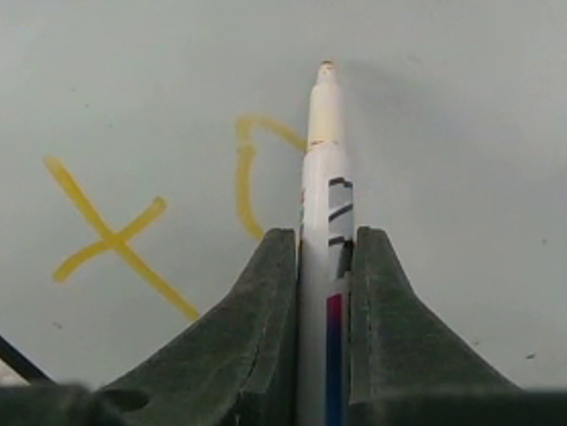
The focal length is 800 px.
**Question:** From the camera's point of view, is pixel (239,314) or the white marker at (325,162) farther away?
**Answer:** The white marker at (325,162)

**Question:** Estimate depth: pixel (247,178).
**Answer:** Roughly 8.3 inches

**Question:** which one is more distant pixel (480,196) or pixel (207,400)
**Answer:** Pixel (480,196)

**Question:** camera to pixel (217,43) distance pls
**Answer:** Roughly 7.5 inches

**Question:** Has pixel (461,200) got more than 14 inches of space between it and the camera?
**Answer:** No

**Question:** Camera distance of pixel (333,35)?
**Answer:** Roughly 7.5 inches

